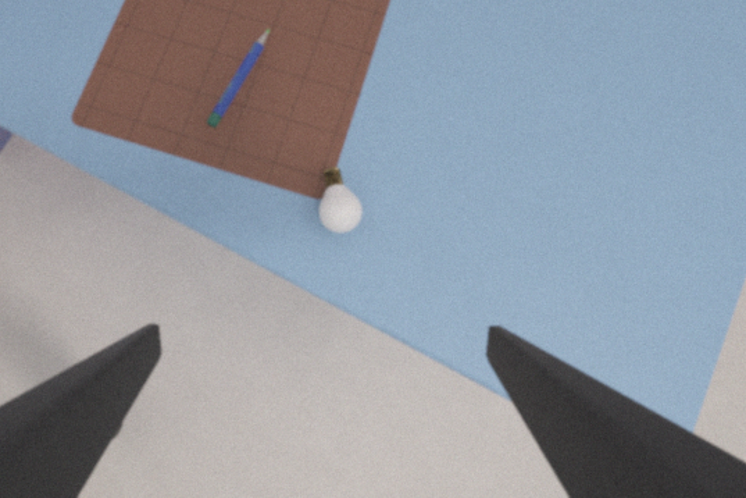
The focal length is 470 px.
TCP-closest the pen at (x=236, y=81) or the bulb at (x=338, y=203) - the bulb
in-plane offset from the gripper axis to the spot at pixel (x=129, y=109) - left by 7.4 inches, then up by 2.6 inches
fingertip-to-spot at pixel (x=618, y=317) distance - 16.0 inches
